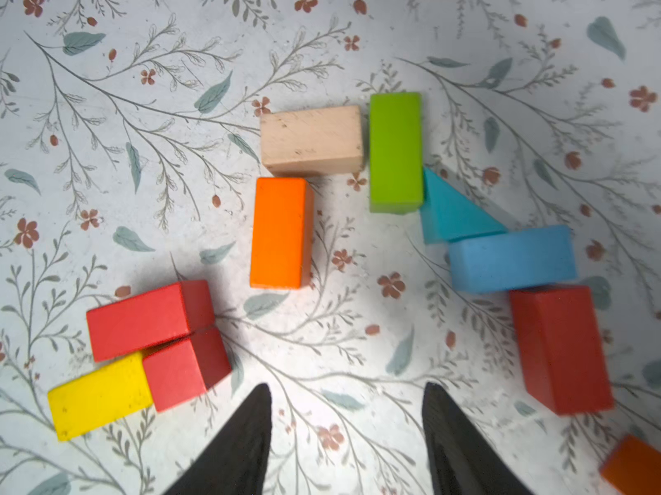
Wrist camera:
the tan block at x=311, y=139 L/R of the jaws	left
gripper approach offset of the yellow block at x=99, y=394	38 mm
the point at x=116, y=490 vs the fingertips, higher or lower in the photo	lower
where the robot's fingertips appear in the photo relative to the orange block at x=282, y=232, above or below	below
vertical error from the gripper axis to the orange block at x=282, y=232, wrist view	23 mm up
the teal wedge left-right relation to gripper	right
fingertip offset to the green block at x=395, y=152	24 mm to the right, then 60 mm up, then 100 mm forward
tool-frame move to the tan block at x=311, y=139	24 mm to the left, then 66 mm up, then 106 mm forward
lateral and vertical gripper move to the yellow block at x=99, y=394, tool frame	139 mm to the left, then 51 mm down
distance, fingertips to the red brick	120 mm
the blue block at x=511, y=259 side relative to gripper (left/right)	right
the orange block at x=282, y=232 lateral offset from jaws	39 mm to the left
